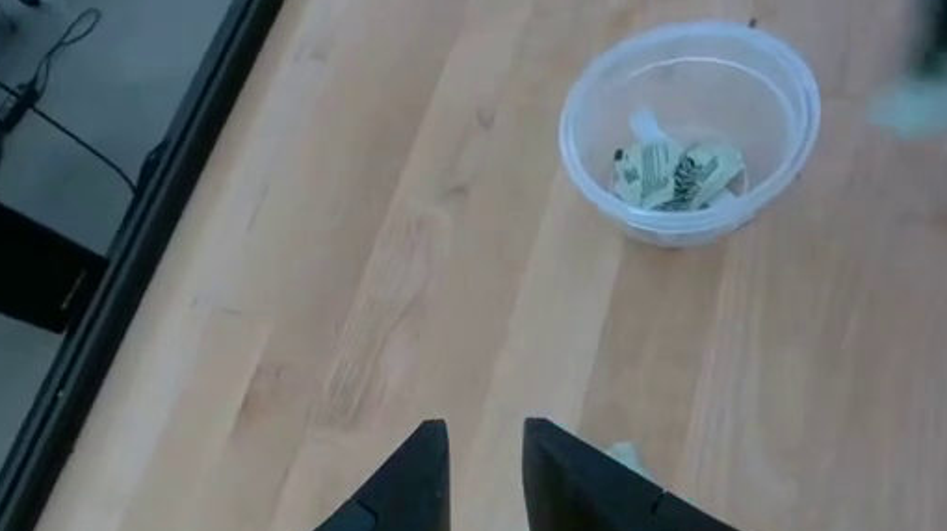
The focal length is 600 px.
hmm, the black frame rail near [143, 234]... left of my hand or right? Left
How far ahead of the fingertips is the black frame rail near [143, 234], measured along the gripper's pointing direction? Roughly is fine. 31 centimetres
